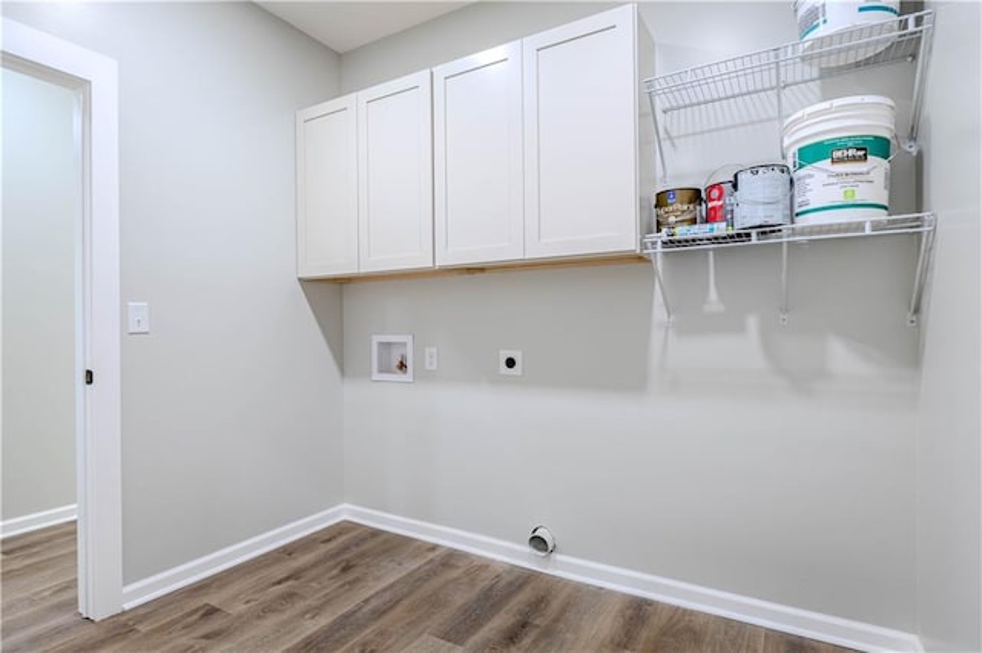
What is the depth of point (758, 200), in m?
1.62
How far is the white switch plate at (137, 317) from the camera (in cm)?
207.0
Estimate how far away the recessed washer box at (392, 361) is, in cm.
280.3
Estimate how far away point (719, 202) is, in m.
1.76
